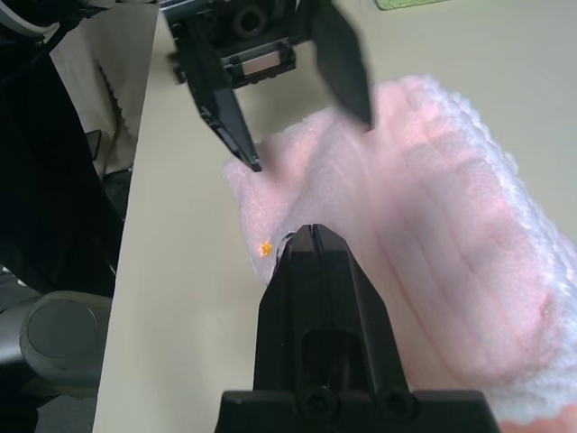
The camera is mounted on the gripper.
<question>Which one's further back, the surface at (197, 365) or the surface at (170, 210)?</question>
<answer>the surface at (170, 210)</answer>
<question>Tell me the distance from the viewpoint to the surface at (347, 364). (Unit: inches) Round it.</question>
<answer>3 inches</answer>
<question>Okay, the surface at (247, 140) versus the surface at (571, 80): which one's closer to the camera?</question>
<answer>the surface at (247, 140)</answer>
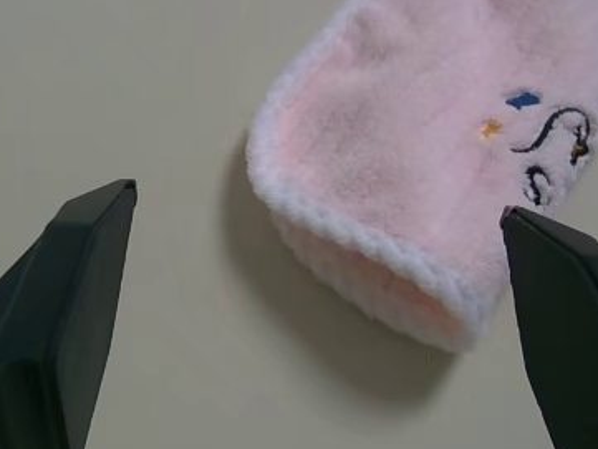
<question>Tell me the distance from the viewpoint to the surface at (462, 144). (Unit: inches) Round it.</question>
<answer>8 inches</answer>
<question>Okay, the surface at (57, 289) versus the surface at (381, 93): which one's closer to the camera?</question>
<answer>the surface at (57, 289)</answer>
